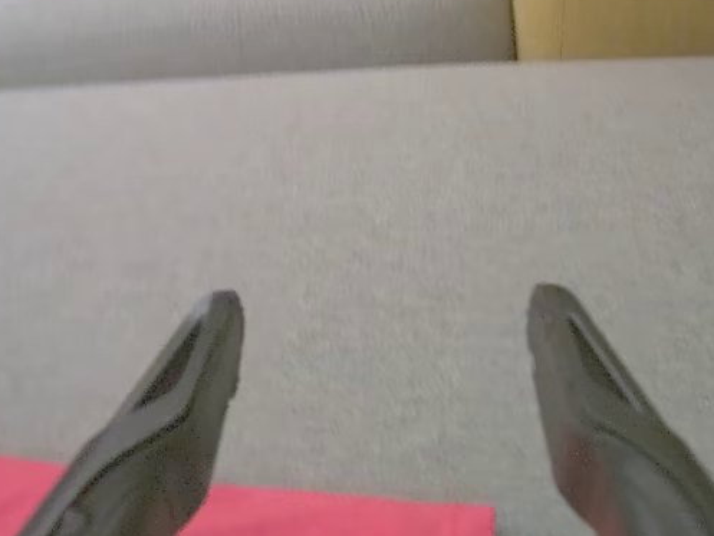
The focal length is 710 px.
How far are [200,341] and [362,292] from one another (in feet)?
0.69

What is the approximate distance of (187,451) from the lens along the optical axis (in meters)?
0.08

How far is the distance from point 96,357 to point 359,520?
0.14m

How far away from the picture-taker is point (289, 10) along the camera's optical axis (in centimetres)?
60.5

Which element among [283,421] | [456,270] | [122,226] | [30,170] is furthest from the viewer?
[30,170]

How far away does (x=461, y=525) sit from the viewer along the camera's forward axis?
21.6 centimetres

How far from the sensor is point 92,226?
0.36 m

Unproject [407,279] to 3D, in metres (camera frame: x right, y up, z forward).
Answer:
(0.022, -0.005, 0.306)

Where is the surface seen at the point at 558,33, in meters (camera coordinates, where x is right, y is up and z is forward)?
(0.159, 0.185, 0.552)

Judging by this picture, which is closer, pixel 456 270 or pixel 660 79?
pixel 456 270

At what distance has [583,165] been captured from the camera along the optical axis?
0.35 m

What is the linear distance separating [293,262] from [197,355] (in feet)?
0.75

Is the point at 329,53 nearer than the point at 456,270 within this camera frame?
No

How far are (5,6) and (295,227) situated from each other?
1.650 ft

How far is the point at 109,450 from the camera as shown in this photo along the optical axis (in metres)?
0.08

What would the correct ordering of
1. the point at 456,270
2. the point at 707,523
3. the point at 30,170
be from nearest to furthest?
1. the point at 707,523
2. the point at 456,270
3. the point at 30,170

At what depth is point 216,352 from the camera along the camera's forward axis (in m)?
0.10

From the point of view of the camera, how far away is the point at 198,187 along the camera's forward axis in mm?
373

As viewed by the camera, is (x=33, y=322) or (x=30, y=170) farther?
(x=30, y=170)

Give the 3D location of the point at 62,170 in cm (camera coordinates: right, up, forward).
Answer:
(-16.6, 5.5, 40.3)

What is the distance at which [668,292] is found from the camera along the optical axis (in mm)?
286

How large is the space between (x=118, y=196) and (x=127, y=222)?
26 mm

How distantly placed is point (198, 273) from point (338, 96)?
162 mm
